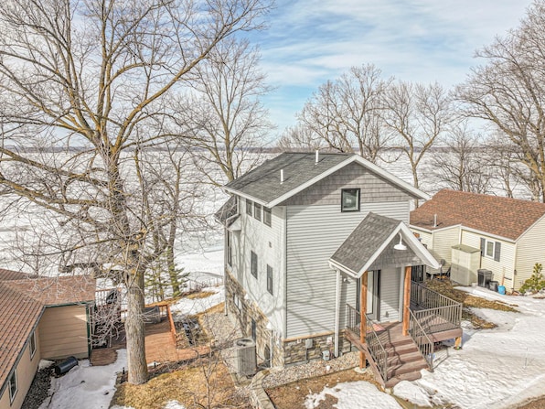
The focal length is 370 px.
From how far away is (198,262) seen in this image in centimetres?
3254

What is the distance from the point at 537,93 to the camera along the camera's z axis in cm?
2559

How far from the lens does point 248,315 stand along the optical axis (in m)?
16.0

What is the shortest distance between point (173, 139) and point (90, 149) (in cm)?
270

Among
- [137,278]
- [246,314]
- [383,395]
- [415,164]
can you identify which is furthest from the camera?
[415,164]

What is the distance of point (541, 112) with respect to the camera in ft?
84.8

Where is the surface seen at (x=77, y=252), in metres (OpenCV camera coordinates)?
(-6.01, 1.49, 11.36)

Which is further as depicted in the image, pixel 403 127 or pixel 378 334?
pixel 403 127

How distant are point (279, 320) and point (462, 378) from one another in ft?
19.4

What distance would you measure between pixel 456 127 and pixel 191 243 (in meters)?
29.6

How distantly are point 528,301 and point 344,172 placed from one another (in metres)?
13.3

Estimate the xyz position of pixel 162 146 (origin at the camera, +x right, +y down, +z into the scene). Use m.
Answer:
(-4.30, -2.25, 14.36)

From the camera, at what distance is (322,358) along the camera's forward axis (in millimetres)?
12608

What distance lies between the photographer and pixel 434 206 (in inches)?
1028

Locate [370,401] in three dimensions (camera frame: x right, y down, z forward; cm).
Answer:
(279, 558, 1034)

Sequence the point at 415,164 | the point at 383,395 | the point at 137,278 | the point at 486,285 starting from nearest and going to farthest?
the point at 383,395 → the point at 137,278 → the point at 486,285 → the point at 415,164

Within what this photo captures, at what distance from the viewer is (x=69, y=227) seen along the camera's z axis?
11779 millimetres

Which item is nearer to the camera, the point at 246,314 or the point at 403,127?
the point at 246,314

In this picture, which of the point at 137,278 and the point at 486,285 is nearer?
the point at 137,278

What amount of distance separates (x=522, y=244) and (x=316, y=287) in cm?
1341

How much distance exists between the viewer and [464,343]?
44.0ft

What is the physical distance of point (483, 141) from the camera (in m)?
38.5

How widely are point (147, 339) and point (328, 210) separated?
35.9 ft
